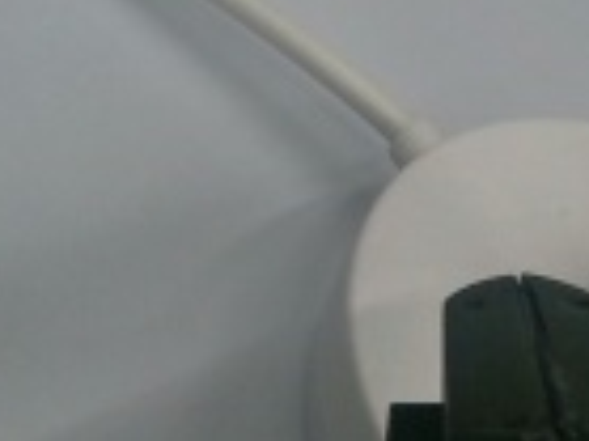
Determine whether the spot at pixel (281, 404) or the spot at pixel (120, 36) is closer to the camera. the spot at pixel (281, 404)
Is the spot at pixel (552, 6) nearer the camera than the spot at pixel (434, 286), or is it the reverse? the spot at pixel (434, 286)
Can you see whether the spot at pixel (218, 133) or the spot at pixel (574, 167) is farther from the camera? the spot at pixel (218, 133)
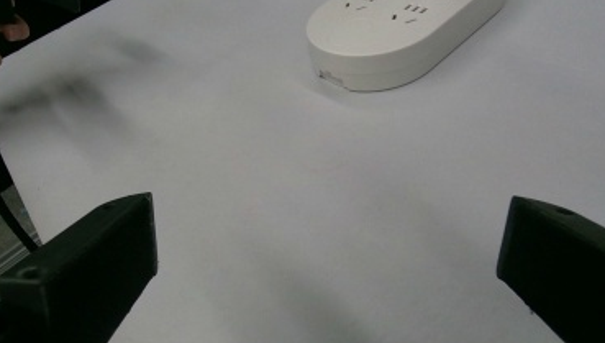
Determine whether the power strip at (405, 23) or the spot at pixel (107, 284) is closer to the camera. the spot at pixel (107, 284)
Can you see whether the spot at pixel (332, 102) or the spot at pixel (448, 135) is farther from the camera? the spot at pixel (332, 102)
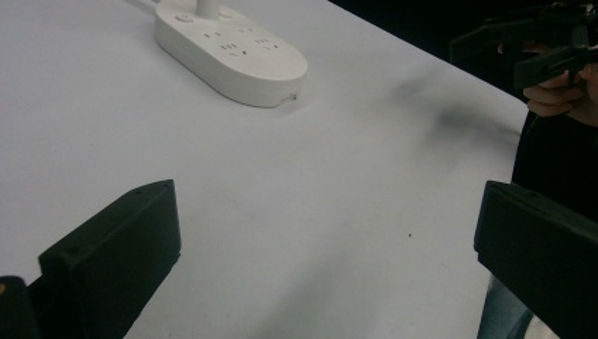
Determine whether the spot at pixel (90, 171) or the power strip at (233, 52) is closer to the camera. the spot at pixel (90, 171)
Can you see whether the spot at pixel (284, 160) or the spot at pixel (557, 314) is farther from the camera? the spot at pixel (284, 160)
